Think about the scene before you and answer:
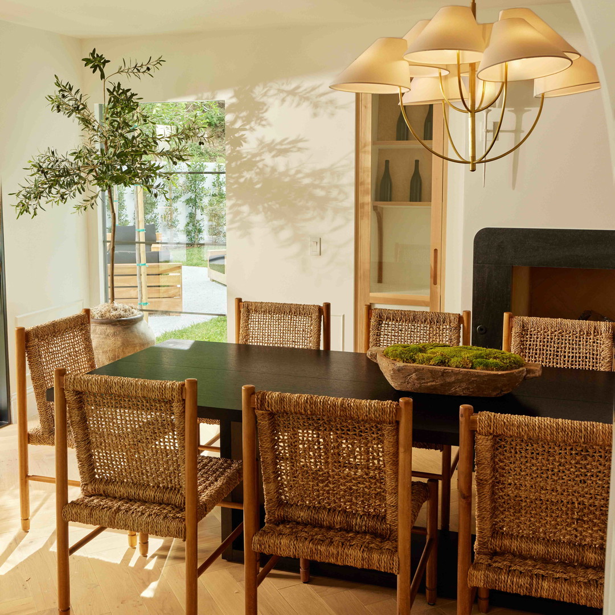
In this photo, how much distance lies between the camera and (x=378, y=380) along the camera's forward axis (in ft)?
8.84

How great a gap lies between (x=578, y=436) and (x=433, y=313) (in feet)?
5.21

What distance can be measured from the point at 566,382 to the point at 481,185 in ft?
6.24

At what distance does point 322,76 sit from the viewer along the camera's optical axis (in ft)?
15.2

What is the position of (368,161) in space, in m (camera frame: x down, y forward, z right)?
(-0.98, 4.66, 0.41)

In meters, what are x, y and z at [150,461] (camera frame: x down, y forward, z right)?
(0.48, 2.19, -0.50)

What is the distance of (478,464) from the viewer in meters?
1.81

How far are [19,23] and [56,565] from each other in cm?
339

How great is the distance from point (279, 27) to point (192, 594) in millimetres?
3689

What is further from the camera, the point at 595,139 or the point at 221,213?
the point at 221,213

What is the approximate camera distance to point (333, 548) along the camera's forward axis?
78.7 inches

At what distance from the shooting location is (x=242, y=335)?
3.59 m

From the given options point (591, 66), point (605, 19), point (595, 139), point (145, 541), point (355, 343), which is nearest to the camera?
point (605, 19)

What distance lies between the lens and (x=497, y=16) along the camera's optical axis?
4.20 m

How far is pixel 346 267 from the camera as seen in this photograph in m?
4.79

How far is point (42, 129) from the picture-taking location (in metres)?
4.76

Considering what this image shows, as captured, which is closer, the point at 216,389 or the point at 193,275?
the point at 216,389

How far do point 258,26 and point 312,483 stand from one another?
11.6 ft

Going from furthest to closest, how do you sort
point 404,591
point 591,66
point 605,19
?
point 591,66, point 404,591, point 605,19

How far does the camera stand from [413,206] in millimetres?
4641

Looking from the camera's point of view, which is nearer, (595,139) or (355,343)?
(595,139)

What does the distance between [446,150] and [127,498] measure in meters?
3.10

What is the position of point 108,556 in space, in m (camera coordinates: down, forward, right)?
(1.04, 2.92, -0.83)
